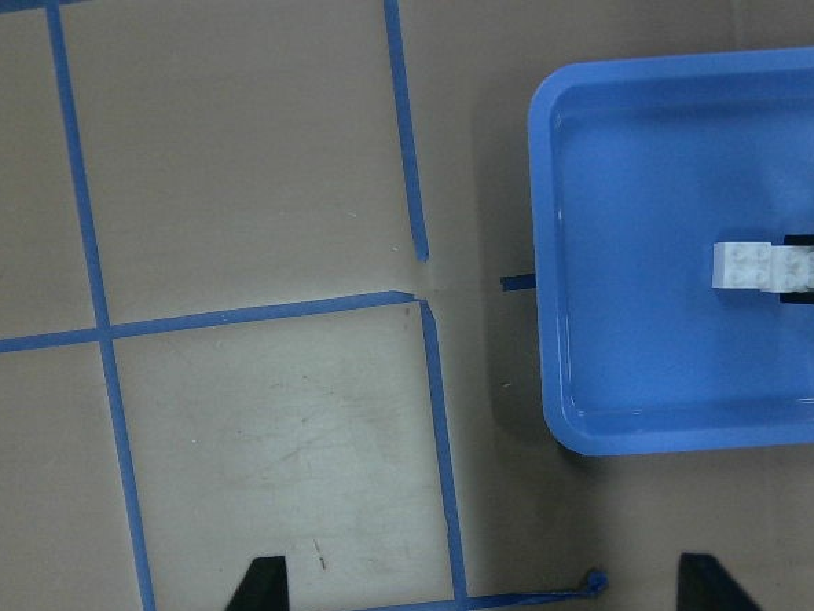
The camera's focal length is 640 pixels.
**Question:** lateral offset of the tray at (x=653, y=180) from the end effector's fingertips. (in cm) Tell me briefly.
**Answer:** 14.3 cm right to line up with the tray at (x=653, y=180).

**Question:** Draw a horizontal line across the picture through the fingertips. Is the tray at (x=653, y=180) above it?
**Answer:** Yes.

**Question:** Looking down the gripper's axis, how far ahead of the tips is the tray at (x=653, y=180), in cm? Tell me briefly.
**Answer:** 31.0 cm or so.

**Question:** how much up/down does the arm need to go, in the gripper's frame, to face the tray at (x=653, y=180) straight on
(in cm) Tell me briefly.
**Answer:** That's 13.4 cm up, gripper frame.

